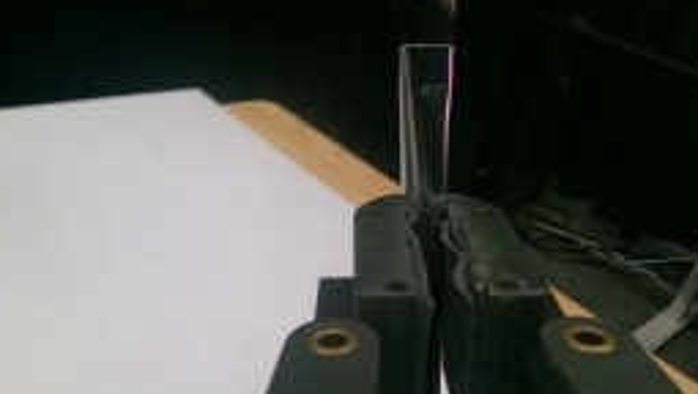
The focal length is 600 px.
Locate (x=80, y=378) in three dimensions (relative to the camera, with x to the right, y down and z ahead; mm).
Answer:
(-142, 97, 318)

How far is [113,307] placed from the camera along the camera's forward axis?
36.6 cm

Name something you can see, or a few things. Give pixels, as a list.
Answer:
- makeup brush [422, 45]

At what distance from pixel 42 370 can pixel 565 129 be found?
185.1cm

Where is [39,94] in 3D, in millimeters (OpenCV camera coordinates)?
(-615, -205, 1210)

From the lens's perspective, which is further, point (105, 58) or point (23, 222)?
point (105, 58)

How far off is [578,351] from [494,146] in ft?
5.51

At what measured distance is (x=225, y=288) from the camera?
0.40 m

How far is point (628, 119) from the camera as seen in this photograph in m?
1.85

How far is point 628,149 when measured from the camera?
1.89 m

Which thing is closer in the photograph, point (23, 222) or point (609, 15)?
point (23, 222)

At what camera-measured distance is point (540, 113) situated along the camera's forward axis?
1.64 meters

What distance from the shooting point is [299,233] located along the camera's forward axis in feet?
1.56

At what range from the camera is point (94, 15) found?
47.71 inches

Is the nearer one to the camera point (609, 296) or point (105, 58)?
point (105, 58)

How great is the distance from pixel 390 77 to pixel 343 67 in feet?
0.48

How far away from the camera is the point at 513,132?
1.64 metres

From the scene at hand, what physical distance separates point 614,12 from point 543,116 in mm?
452
